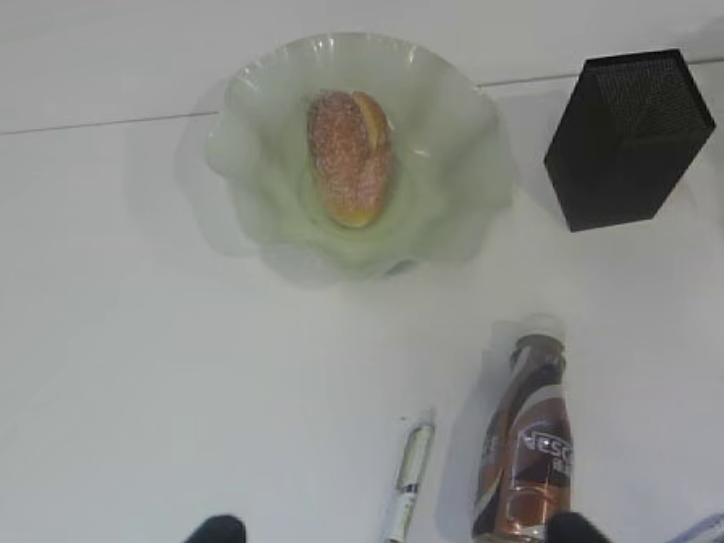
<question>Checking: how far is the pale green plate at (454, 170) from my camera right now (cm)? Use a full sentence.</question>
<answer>The range from the camera to the pale green plate at (454, 170) is 61.4 centimetres.</answer>
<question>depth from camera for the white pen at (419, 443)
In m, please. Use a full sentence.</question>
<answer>The estimated depth of the white pen at (419, 443) from the camera is 0.531 metres.</answer>
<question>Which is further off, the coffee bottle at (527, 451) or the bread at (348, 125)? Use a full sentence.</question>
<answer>Between the coffee bottle at (527, 451) and the bread at (348, 125), the greater distance from the camera belongs to the bread.</answer>
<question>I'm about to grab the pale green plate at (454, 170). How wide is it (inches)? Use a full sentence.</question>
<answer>The pale green plate at (454, 170) measures 8.1 inches across.</answer>
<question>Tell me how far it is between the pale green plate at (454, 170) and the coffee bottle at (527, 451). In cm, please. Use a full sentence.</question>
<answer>The distance of the pale green plate at (454, 170) from the coffee bottle at (527, 451) is about 24.2 centimetres.</answer>
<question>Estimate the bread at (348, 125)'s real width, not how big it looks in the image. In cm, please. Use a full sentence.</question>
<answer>Measured across, the bread at (348, 125) comes to 5.6 centimetres.</answer>
